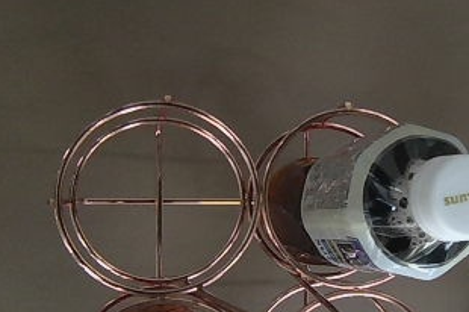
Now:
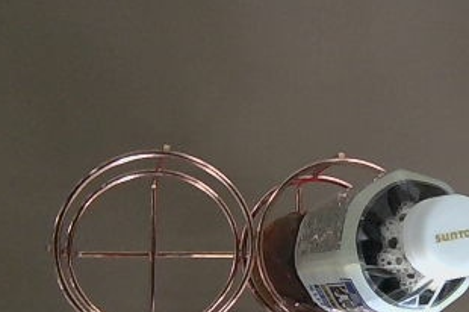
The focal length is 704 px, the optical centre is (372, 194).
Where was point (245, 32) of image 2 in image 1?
out of view
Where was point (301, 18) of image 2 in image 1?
out of view
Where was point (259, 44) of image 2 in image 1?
out of view
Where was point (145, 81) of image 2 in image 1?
out of view
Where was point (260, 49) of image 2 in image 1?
out of view
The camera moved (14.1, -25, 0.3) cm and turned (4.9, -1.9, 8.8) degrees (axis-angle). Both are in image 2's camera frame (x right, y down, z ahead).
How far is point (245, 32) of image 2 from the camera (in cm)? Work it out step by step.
Same point in image 1: out of view, so can't triangulate
Estimated depth ~ 52.3 cm
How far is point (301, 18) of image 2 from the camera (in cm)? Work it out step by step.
Same point in image 1: out of view, so can't triangulate
Estimated depth ~ 53.5 cm
